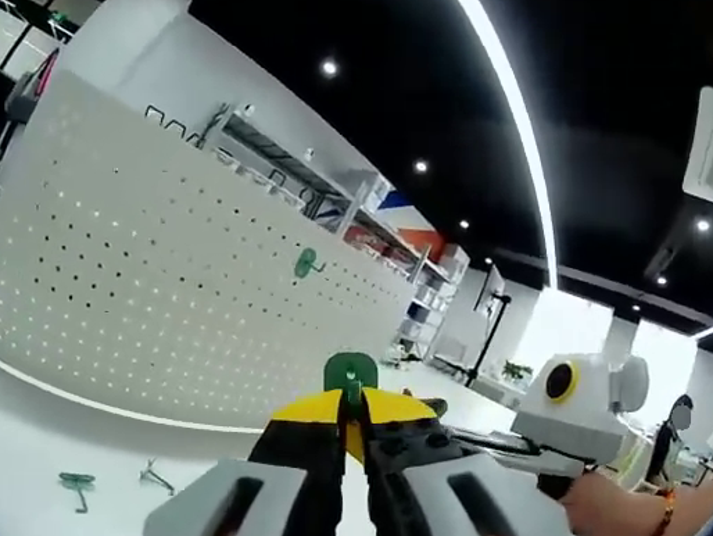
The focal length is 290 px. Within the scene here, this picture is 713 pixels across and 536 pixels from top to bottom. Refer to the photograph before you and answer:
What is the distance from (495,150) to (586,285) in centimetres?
348.6

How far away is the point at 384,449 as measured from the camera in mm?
65

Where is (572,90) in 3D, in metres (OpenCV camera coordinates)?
(1.733, -1.358, 1.519)

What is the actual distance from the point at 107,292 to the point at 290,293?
0.839 ft

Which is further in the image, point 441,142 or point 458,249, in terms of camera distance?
point 458,249

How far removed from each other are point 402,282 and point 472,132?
2762 millimetres

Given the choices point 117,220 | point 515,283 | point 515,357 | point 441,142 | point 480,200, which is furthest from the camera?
point 515,283

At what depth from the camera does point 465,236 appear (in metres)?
5.200

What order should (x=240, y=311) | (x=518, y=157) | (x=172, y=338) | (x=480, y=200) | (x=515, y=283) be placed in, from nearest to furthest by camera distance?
(x=172, y=338), (x=240, y=311), (x=518, y=157), (x=480, y=200), (x=515, y=283)

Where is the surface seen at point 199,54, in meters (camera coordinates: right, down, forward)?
(-1.434, -1.933, 1.859)

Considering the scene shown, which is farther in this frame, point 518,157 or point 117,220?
point 518,157

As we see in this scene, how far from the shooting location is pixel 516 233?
4.237m

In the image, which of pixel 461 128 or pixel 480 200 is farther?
pixel 480 200

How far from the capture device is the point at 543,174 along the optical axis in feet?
6.761

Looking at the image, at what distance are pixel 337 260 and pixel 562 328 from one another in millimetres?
5696

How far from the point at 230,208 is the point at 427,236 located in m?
4.830

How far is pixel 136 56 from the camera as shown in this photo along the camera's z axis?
133.5cm

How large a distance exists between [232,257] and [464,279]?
564.2 cm

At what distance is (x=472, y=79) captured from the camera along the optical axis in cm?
199.3

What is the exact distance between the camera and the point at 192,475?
0.858 feet

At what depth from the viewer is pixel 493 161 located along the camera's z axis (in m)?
2.937

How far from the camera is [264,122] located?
8.381 feet

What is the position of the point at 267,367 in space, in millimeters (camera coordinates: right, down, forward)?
(-138, 156, 425)
